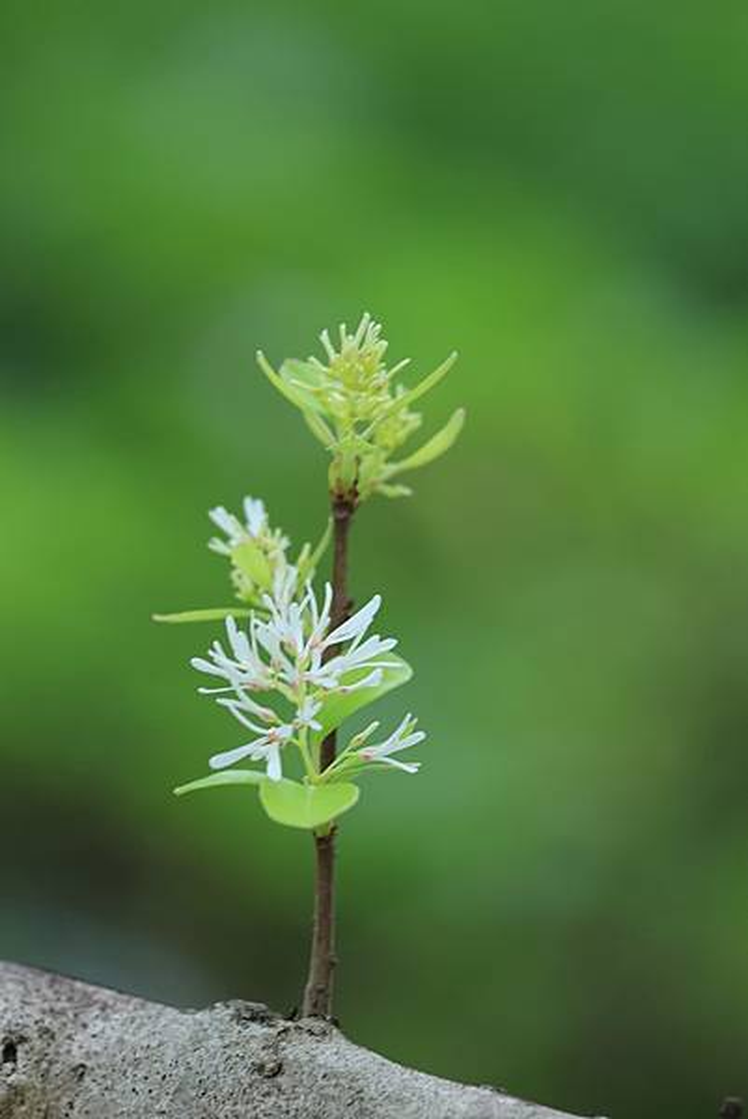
Where along the depth axis is the brown stem at <329, 754>, counting from the camera?
The photo places the brown stem at <329, 754> at a depth of 16.7 inches.
In three-dimensional space, how far apart are the brown stem at <329, 754> and the leaf pair at <286, 797>?
The segment joining the brown stem at <329, 754> and the leaf pair at <286, 797> has a length of 1.2 inches.
How far is the green bud cluster at <362, 411> from me, looking through this camera?
The camera sees the green bud cluster at <362, 411> at a depth of 16.9 inches.
Need depth of the young seedling at <312, 629> from the camera.
The camera sees the young seedling at <312, 629> at a depth of 16.4 inches.
